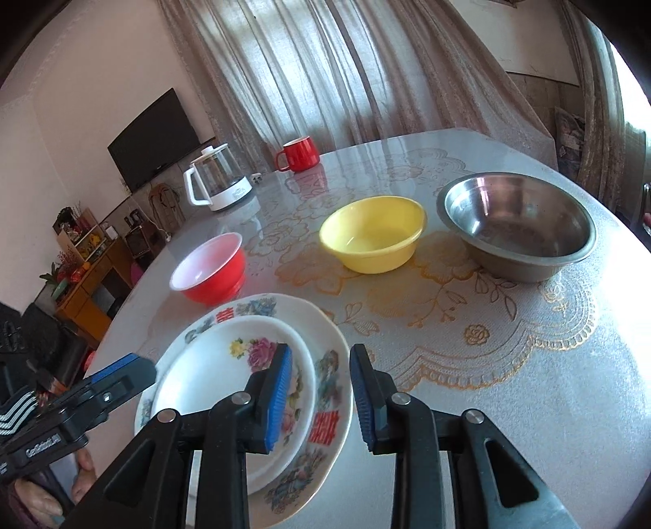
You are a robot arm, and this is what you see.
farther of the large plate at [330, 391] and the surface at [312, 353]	surface at [312, 353]
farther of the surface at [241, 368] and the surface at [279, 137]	surface at [279, 137]
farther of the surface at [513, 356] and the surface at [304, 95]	surface at [304, 95]
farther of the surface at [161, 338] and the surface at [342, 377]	surface at [161, 338]
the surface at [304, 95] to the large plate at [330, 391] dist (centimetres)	182.1
